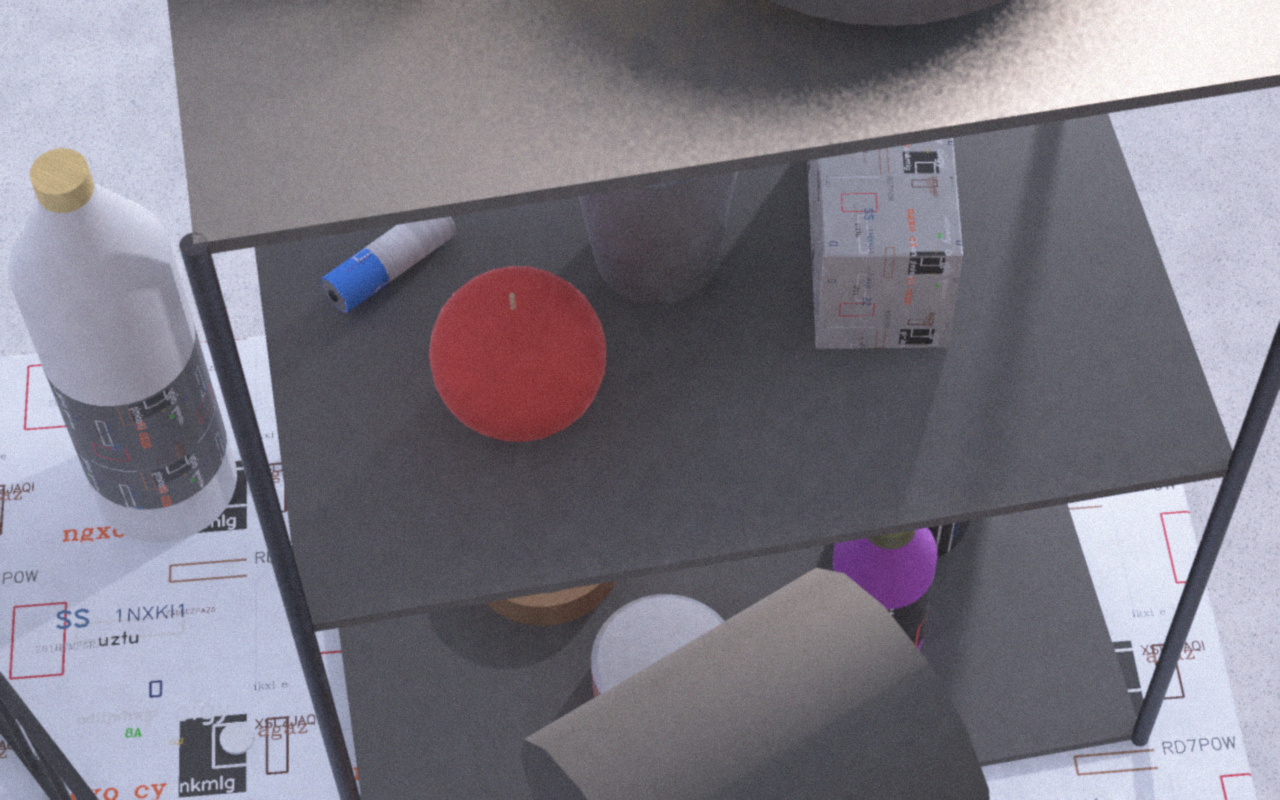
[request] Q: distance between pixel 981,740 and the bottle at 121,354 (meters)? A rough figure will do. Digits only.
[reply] 0.5
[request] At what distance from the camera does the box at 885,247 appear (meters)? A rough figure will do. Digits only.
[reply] 1.2
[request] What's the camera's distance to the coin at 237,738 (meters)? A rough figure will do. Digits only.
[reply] 1.4
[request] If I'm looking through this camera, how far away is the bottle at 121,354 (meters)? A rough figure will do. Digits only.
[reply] 1.3
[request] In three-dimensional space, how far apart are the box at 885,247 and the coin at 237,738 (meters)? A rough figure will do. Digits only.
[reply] 0.5
